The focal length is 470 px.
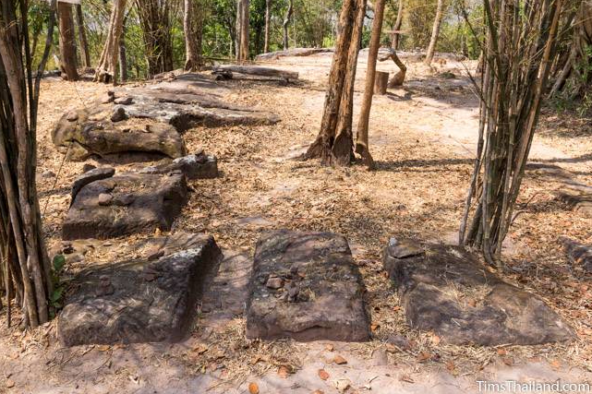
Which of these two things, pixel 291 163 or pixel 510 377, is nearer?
pixel 510 377

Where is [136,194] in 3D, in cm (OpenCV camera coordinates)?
(-138, -2, 406)

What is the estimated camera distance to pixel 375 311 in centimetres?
283

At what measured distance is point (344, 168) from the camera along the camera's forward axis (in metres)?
5.47

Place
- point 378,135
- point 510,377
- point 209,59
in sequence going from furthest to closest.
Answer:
point 209,59 > point 378,135 > point 510,377

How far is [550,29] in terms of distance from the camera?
2548 mm

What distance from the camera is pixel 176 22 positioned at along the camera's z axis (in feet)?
44.8

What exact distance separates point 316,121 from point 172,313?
565cm

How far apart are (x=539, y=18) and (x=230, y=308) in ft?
7.93

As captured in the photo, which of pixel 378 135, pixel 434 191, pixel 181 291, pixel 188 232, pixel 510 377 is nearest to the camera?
pixel 510 377

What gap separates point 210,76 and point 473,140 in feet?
18.3

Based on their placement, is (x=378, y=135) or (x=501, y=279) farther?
(x=378, y=135)

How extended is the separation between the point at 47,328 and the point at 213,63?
11.9 m

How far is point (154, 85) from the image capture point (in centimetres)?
852

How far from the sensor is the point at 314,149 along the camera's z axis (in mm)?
5741

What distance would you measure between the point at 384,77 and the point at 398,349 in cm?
832

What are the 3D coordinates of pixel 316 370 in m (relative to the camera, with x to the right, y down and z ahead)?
(0.10, 0.86, 2.34)

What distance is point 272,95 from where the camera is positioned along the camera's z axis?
9.19 m

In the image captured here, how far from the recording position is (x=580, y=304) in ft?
9.49

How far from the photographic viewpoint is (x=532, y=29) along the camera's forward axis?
2576 mm

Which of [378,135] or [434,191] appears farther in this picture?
[378,135]

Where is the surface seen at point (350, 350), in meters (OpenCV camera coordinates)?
(0.29, 0.80, 2.47)

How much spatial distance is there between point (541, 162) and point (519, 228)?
257 centimetres
